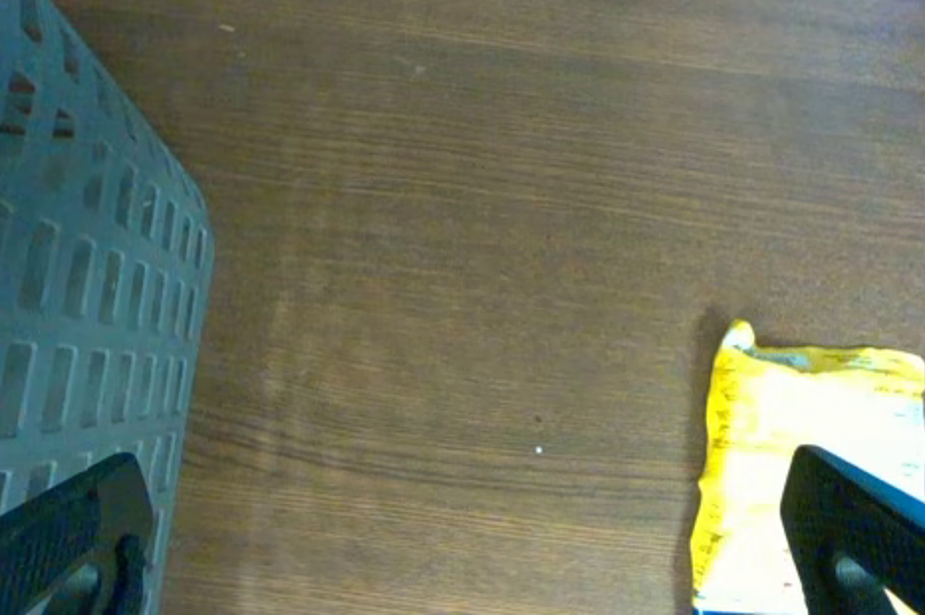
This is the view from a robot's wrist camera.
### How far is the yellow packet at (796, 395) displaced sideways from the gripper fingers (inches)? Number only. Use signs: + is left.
-6.9

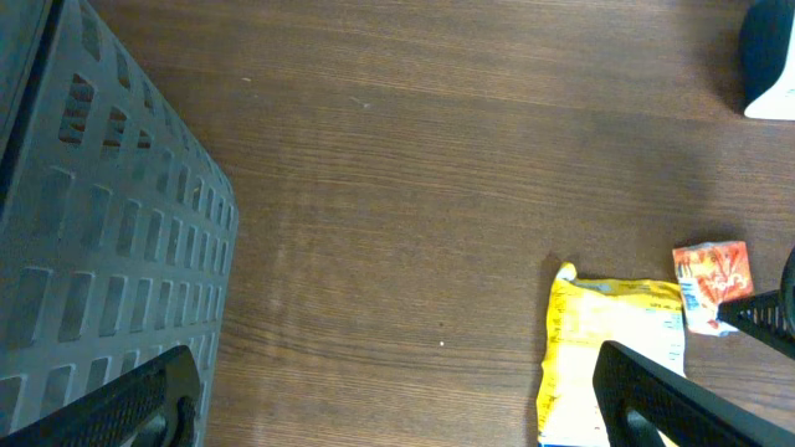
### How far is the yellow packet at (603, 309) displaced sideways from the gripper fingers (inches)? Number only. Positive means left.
-6.9

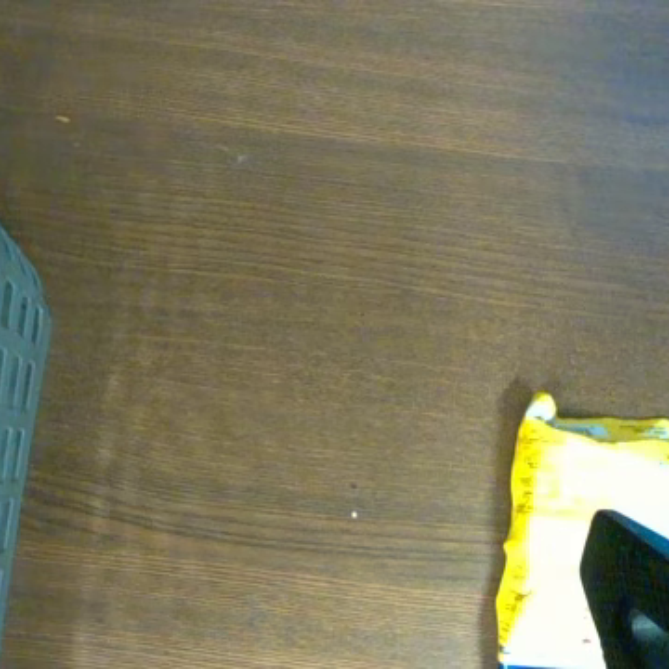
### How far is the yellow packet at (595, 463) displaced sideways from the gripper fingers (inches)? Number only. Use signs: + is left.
-6.9

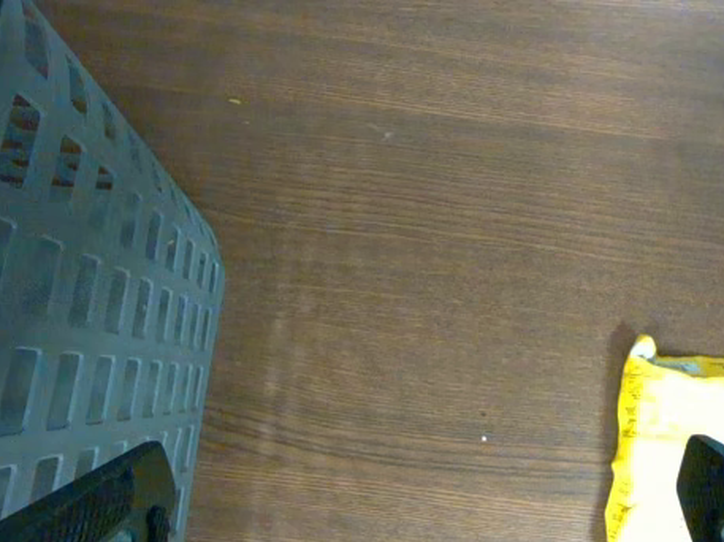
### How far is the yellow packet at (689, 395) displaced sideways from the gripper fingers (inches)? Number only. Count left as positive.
-6.9

